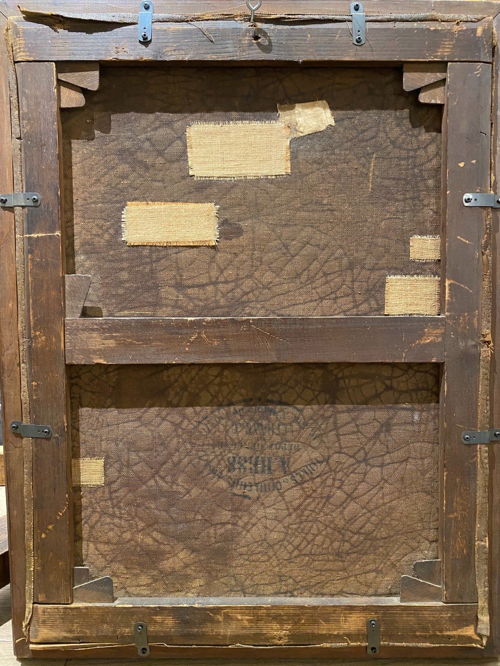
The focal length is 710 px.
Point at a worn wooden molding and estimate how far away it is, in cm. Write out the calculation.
Location: (256, 50)
Edges: (13, 40), (489, 40)
Apparent size = 489 − 13 = 476 px
Physical size ≈ 56.3 cm
Distance = focal length × physical size / apparent size = 710 × 56.3 / 476 = 84.0 cm
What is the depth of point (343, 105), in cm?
86.4
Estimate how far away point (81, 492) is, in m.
0.887
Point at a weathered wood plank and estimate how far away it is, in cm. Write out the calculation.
Location: (48, 334)
Edges: (36, 66), (56, 602)
Apparent size = √((56 − 36)² + (602 − 66)²) = 536 px
Physical size ≈ 64.7 cm
Distance = focal length × physical size / apparent size = 710 × 64.7 / 536 = 85.7 cm
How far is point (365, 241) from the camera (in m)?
0.873
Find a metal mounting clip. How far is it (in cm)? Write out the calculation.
Location: (30, 430)
Edges: (10, 426), (51, 433)
Apparent size = √((51 − 10)² + (433 − 426)²) = 42 px
Physical size ≈ 5.0 cm
Distance = focal length × physical size / apparent size = 710 × 5.0 / 42 = 84.5 cm
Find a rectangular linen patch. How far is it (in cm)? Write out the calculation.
Location: (239, 150)
Edges: (188, 150), (289, 149)
Apparent size = √((289 − 188)² + (150 − 149)²) = 101 px
Physical size ≈ 12.3 cm
Distance = focal length × physical size / apparent size = 710 × 12.3 / 101 = 86.5 cm
